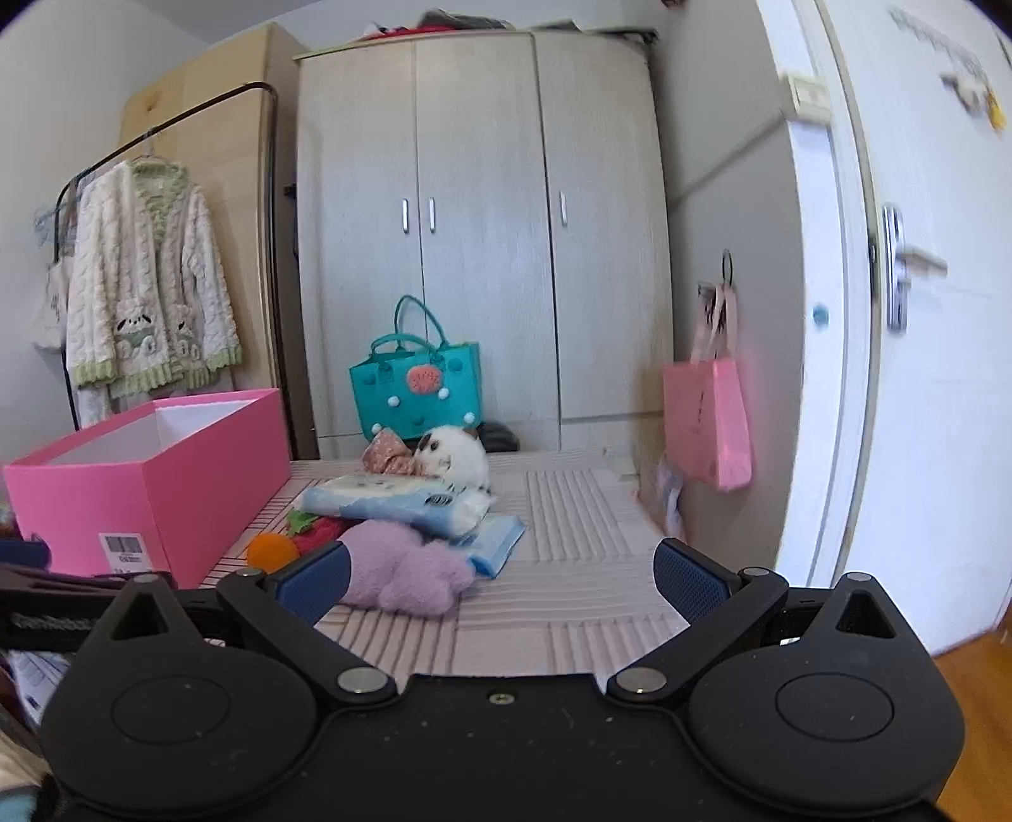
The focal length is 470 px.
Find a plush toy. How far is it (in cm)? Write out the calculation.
Position in the image: (451, 452)
Opposite edges: (416, 453), (487, 460)
Size in the image = sqrt((487 - 416)**2 + (460 - 453)**2) = 71 px
Real size ~ 6.6 cm
Depth = focal length * real size / size in the image = 470 * 6.6 / 71 = 43.7 cm
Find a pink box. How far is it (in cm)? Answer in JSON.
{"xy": [159, 486], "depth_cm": 26.8}
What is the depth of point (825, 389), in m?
0.66
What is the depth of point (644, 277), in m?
1.24
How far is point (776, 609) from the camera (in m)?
0.07
